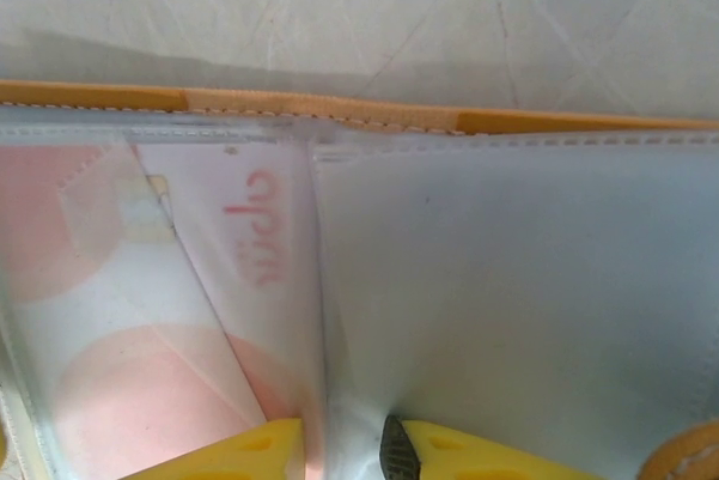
> Give the horizontal offset in the image from the fingertips to the pink-and-white plastic credit card near [114, 346].
(a) right 0.050 m (b) left 0.050 m
(b) left 0.050 m
> With 0.026 m more along my pointing direction, would I still be short of the pink-and-white plastic credit card near [114, 346]?
(a) Yes (b) No
(b) No
